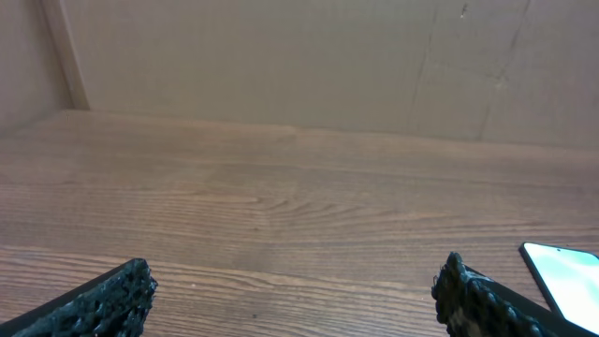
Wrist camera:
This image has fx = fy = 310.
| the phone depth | 31.1 cm |
